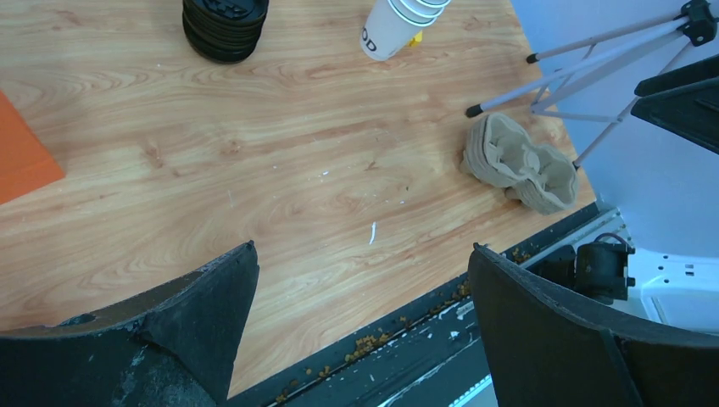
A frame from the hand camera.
When the spot at column 269, row 242 and the spot at column 651, row 203 are compared by distance to the camera, the closer is the spot at column 269, row 242.
The spot at column 589, row 43 has a depth from the camera of sixty-seven centimetres.
Measured point to point, the spot at column 252, row 80 and the spot at column 269, row 242 are twenty-two centimetres apart.
